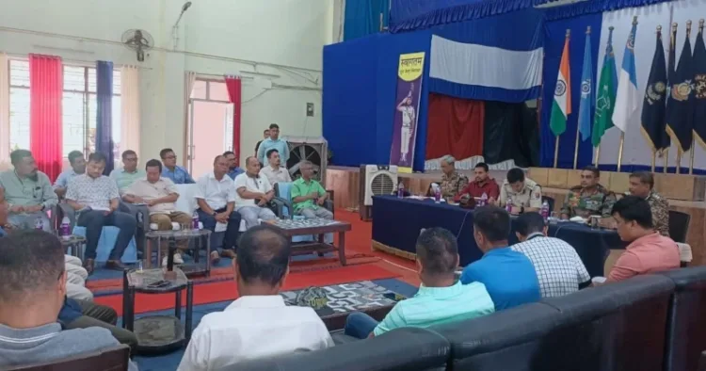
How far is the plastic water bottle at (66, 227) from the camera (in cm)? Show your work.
Edges: (65, 216), (65, 236)
True size ~ 16.2 cm
Apparent size = 236 - 216 = 20 px
Focal length ~ 550 px
Depth = focal length * true size / apparent size = 550 * 16.2 / 20 = 445.5 cm
